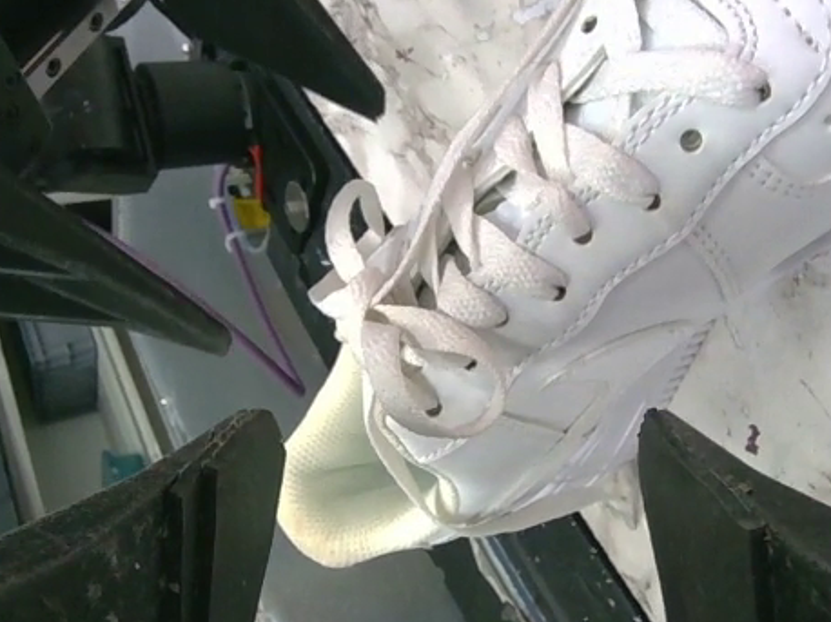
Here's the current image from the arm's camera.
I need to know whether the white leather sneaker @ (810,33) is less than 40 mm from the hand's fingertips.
No.
